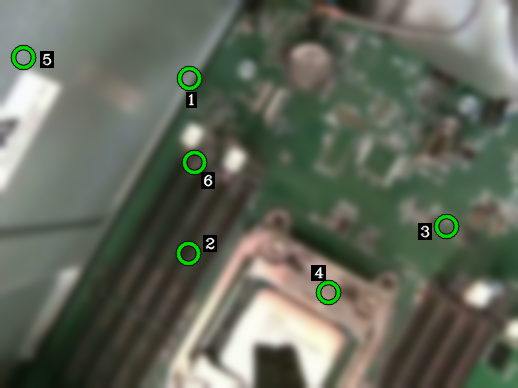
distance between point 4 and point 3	61 millimeters.
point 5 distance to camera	86 millimeters.
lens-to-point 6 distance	199 millimeters.
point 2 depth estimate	197 millimeters.
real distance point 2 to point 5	124 millimeters.
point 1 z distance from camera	198 millimeters.
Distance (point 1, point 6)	38 millimeters.
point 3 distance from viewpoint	204 millimeters.
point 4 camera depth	196 millimeters.
